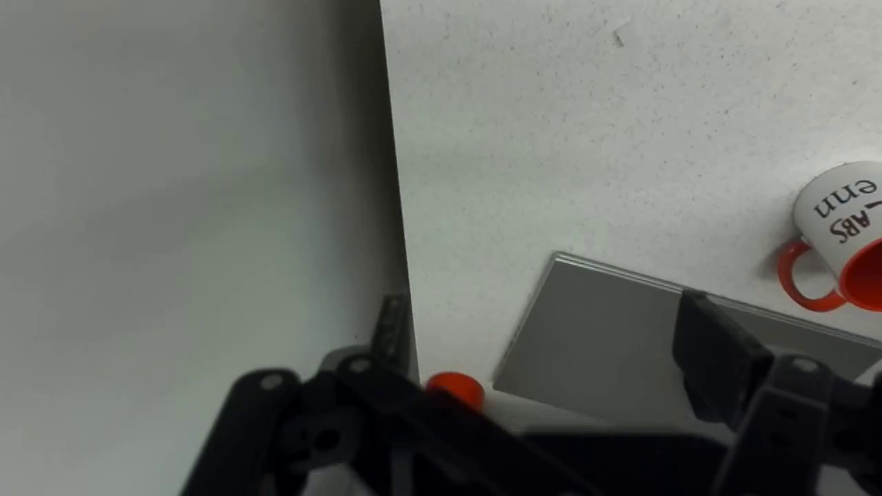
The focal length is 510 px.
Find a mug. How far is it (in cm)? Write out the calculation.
Position in the image: (834, 206)
Edges: (829, 169), (829, 311)
Span in the image = 311 - 169 = 142 px
Actual span ≈ 12.1 cm
Distance = focal length × actual span / span in the image = 510 × 12.1 / 142 = 43.5 cm
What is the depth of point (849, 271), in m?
0.412
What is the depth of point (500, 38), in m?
0.418
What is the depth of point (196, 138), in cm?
35.7
